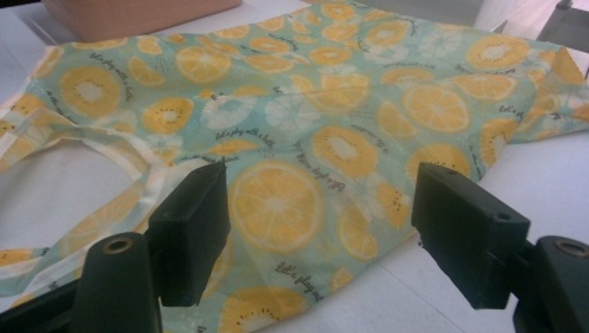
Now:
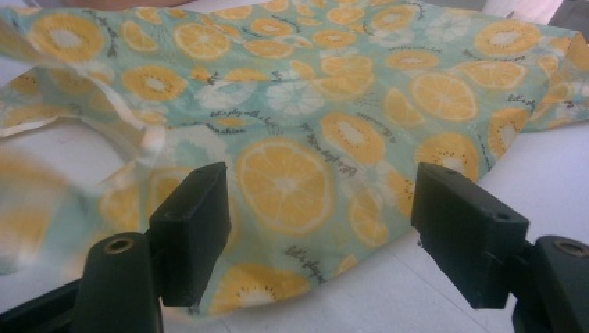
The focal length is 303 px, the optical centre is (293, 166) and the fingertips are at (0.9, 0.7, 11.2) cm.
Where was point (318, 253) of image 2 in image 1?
[309, 268]
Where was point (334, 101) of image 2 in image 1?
[329, 115]
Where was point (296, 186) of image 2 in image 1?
[286, 205]
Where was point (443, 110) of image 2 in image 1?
[435, 121]
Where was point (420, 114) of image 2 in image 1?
[412, 126]
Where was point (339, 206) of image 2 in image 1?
[328, 220]
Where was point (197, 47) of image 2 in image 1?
[200, 71]
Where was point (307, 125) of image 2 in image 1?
[299, 144]
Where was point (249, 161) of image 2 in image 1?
[242, 185]
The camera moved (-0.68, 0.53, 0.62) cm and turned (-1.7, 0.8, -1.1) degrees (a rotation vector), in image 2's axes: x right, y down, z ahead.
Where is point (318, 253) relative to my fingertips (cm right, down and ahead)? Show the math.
Same point in image 1: (309, 268)
Lens distortion: small, but there's too little parallax to triangulate reliably
Depth by eye: about 16.1 cm
Right of the camera = (x - centre x) * depth / focal length = (318 - 293) * 16.1 / 303 = 1.3 cm
Down from the camera = (y - centre y) * depth / focal length = (253 - 166) * 16.1 / 303 = 4.6 cm
Offset = (right, down, depth) - fingertips = (1.3, 4.6, 16.1) - (0.9, 0.7, 11.2) = (0.4, 3.9, 4.9) cm
Between the fingers? no
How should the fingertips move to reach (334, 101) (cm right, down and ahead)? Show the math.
Same point in image 1: (329, 115)
Lens distortion: small
Corrected for the turn = (329, 115) rotated by (1.7, -0.8, 1.1) degrees = (326, 106)
Shift in x = 326 - 334 = -8 px, too small to triangulate
Depth by eye: about 21.2 cm
Right of the camera = (x - centre x) * depth / focal length = (334 - 293) * 21.2 / 303 = 2.9 cm
Down from the camera = (y - centre y) * depth / focal length = (101 - 166) * 21.2 / 303 = -4.5 cm
Offset = (right, down, depth) - fingertips = (2.9, -4.5, 21.2) - (0.9, 0.7, 11.2) = (2.0, -5.2, 10.0) cm
Between the fingers? no
